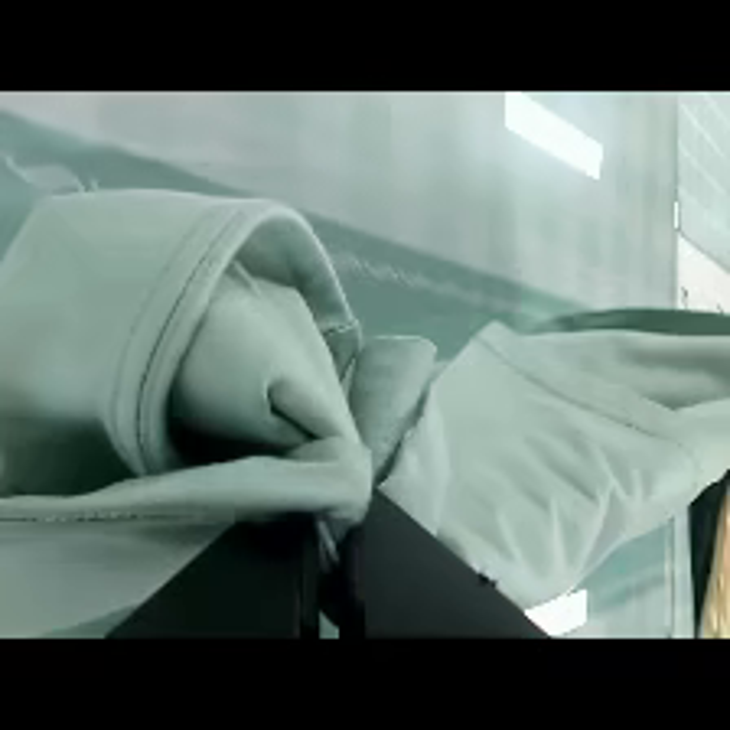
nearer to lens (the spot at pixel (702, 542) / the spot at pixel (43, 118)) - the spot at pixel (43, 118)
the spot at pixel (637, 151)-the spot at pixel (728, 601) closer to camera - the spot at pixel (637, 151)
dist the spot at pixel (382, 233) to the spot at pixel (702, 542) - 0.678 m
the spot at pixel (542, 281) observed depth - 0.618 m
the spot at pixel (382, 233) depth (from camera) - 0.462 m
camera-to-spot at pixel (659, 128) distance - 0.832 m
